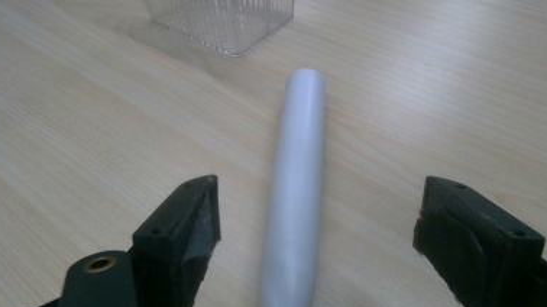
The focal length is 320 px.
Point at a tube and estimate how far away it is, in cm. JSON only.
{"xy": [295, 196], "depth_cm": 15.2}
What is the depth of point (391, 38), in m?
0.256
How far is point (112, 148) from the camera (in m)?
0.184
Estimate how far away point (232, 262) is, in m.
0.146
